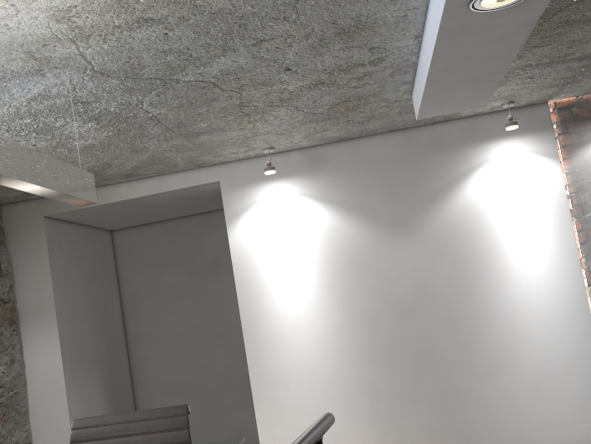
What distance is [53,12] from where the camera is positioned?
7.44 ft

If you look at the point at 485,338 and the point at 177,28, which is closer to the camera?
the point at 177,28

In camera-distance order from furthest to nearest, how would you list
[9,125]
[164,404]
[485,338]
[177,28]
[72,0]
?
[164,404] → [485,338] → [9,125] → [177,28] → [72,0]

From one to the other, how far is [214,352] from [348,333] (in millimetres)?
1827

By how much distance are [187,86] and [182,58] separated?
1.21 ft

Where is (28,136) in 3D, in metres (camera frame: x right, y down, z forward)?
(-1.31, -0.42, 3.57)

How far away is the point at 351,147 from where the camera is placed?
4.96 metres

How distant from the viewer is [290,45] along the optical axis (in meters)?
2.96

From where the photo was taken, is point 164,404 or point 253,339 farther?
point 164,404

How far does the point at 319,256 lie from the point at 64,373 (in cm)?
195

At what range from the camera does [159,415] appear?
275 centimetres

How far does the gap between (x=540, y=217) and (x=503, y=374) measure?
3.33 ft

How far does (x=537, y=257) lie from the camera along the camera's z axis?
4772 millimetres

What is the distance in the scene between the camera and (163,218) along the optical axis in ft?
20.7

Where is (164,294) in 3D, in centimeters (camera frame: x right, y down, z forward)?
(-114, 63, 640)

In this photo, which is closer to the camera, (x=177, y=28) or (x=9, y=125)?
(x=177, y=28)

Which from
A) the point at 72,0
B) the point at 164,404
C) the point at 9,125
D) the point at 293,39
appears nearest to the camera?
the point at 72,0

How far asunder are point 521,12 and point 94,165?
2.72 m

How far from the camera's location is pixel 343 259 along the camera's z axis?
4.90m

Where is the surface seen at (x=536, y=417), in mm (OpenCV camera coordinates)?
(1485, 1211, 4690)

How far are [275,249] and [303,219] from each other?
268mm

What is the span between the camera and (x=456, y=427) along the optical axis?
473 cm

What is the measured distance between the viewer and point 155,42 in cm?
266
